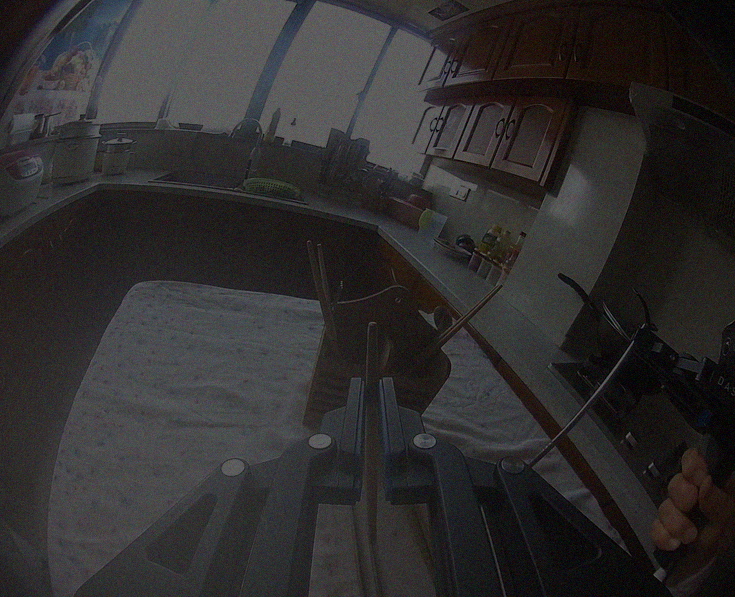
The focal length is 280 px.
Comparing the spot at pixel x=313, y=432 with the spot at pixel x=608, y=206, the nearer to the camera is the spot at pixel x=313, y=432.
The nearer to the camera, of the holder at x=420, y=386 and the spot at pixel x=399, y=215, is the holder at x=420, y=386.
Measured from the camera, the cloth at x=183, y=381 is 32.9 cm away.
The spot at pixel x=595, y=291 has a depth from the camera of 71.3 cm.
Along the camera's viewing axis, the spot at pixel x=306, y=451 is 6.8 cm out.
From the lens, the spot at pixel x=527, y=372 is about 61.3 cm away.
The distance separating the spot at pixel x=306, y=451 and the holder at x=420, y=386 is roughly 28.3 cm.
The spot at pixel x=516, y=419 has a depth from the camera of 45.5 cm.
